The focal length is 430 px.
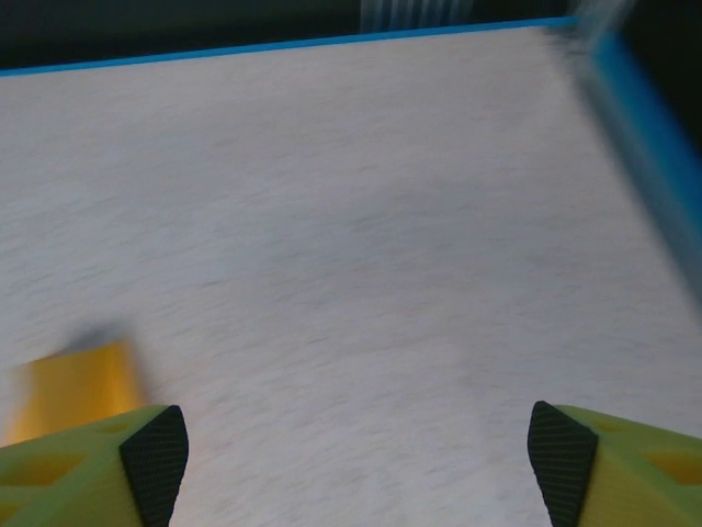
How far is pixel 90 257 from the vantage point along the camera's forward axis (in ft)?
1.20

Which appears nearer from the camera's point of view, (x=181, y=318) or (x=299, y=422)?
(x=299, y=422)

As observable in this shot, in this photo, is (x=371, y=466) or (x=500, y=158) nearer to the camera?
(x=371, y=466)

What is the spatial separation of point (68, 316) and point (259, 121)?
0.822 ft

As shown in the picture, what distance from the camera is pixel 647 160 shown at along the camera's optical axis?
0.43 meters

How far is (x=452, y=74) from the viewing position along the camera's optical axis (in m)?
0.48

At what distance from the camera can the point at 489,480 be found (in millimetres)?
296

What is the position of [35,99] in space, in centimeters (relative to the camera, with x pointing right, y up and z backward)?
(-33.2, 17.7, -44.5)

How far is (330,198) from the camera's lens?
39.8cm

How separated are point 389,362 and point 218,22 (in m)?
0.42

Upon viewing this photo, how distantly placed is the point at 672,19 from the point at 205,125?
1.681ft

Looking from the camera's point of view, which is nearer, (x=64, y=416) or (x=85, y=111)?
(x=64, y=416)

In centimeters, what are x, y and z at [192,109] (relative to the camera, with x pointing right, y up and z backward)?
(-16.7, 16.5, -44.4)

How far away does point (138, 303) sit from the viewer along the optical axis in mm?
347

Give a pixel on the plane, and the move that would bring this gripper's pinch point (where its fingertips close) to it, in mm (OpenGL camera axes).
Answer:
(77, 384), offset (-196, -48, -207)

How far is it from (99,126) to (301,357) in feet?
1.05

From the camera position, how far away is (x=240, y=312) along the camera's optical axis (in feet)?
1.14

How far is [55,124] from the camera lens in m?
0.43
